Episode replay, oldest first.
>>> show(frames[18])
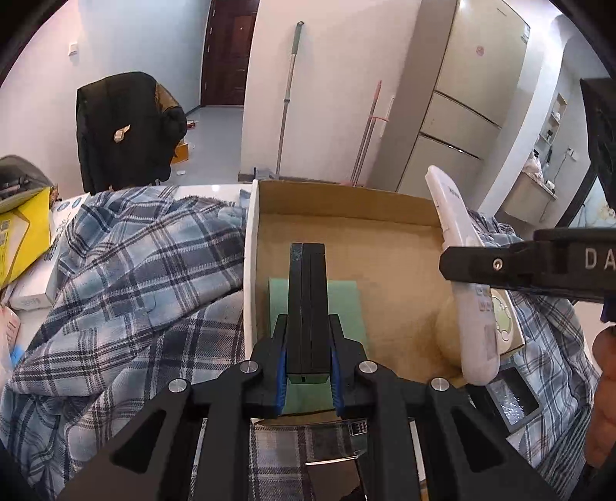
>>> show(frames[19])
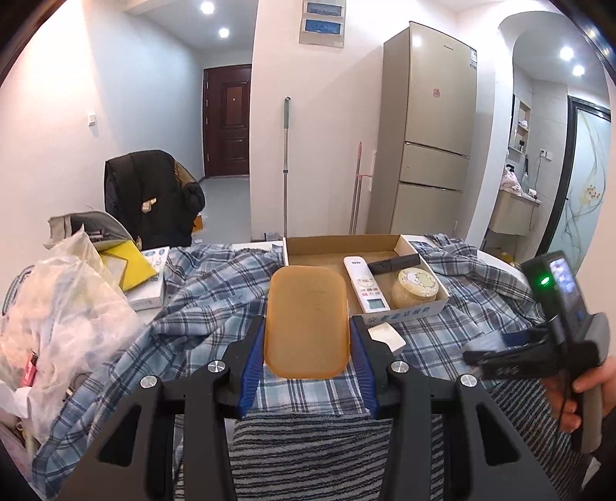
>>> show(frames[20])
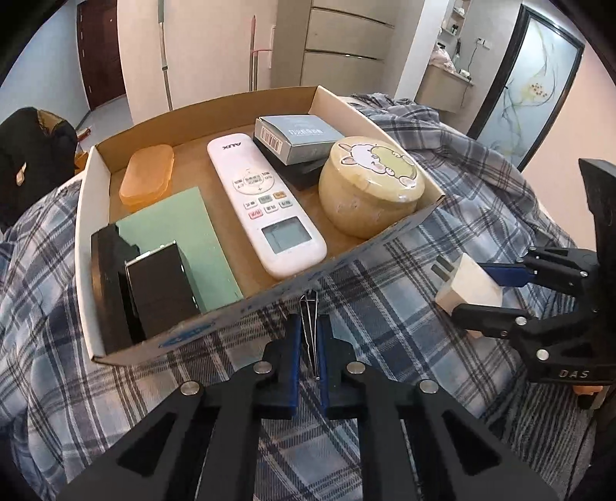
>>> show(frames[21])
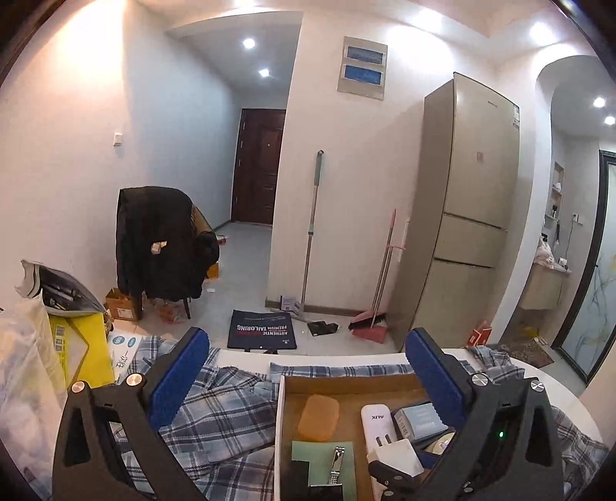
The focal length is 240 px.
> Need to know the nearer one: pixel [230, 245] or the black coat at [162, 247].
black coat at [162, 247]
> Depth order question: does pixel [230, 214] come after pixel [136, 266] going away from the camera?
yes
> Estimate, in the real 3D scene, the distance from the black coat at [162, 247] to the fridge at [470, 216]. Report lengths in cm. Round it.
168
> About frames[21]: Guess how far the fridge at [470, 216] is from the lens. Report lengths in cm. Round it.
105
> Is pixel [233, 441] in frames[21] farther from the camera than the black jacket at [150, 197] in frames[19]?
no
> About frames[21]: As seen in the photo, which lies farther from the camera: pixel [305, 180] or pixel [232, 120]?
pixel [232, 120]
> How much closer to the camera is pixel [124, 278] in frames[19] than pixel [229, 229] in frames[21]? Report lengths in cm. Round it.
352
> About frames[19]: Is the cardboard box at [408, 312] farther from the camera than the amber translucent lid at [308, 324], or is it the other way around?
cardboard box
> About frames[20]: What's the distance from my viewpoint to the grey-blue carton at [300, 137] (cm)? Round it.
15
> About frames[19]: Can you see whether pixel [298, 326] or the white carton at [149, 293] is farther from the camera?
white carton at [149, 293]
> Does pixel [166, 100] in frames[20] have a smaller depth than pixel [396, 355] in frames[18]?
no
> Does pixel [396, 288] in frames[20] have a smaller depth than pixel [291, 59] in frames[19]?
yes
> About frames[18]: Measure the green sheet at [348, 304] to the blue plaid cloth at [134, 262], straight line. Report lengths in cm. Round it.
18
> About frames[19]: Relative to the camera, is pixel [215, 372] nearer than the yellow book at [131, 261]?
yes
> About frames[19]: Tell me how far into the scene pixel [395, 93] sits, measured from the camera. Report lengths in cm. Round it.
117
